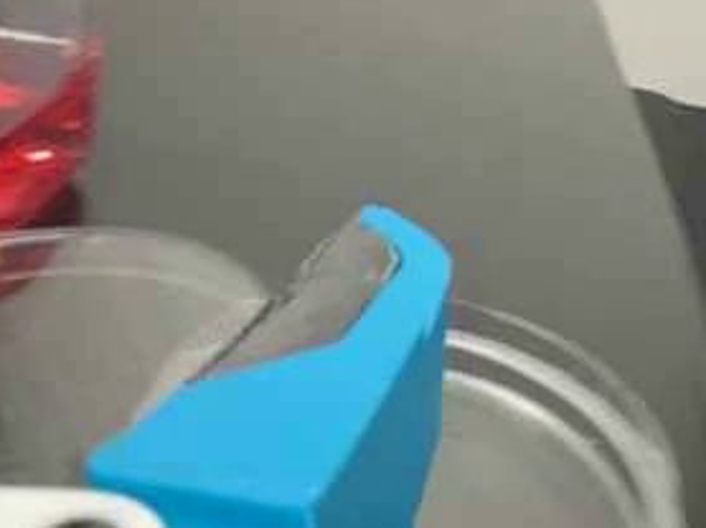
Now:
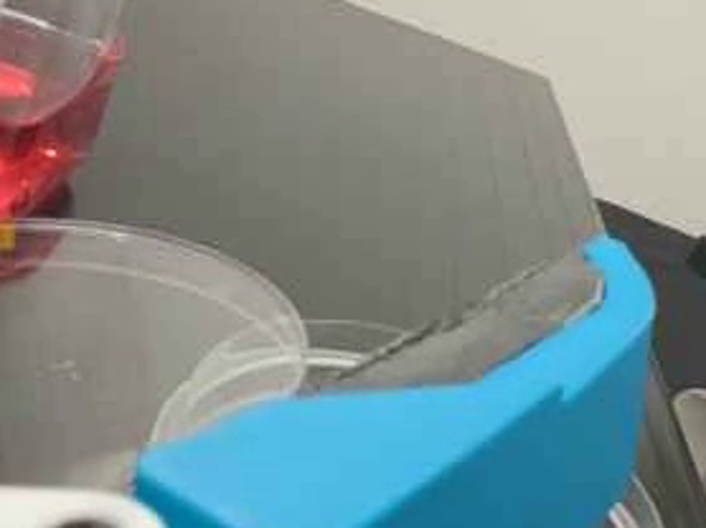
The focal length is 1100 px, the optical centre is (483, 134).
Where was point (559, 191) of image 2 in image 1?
[583, 116]
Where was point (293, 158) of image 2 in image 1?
[294, 128]
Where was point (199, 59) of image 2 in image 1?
[201, 44]
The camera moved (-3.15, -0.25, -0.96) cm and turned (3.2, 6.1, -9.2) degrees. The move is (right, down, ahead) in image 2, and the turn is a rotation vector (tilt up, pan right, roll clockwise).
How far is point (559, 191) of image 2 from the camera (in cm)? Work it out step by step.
In image 1: (583, 116)
Lens distortion: small
Corrected for the turn = (583, 116) rotated by (-3.2, -6.1, 9.2) degrees = (463, 184)
Disparity in x = 463 - 559 = -96 px
Pixels from centre = 463 - 483 = -20 px
Depth = (focal length * move right - pixels from centre * move ahead) / disparity = (1100 * (-3.15) - (-20) * (-0.96)) / (-96) = (-3465 - 19.2) / (-96) = -3484.2 / (-96) = 36.3 cm
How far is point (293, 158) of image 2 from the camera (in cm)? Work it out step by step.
In image 1: (294, 128)
Lens distortion: small
Corrected for the turn = (294, 128) rotated by (-3.2, -6.1, 9.2) degrees = (170, 149)
Disparity in x = 170 - 293 = -123 px
Pixels from centre = 170 - 483 = -313 px
Depth = (focal length * move right - pixels from centre * move ahead) / disparity = (1100 * (-3.15) - (-313) * (-0.96)) / (-123) = (-3465 - 300.48) / (-123) = -3765.48 / (-123) = 30.6 cm
